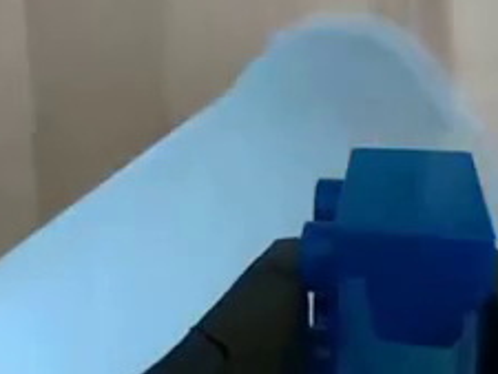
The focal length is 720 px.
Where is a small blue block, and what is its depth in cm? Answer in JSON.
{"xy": [401, 286], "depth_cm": 8.2}
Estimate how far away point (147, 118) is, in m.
0.238
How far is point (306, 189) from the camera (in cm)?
23.4
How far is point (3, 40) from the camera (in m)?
0.240
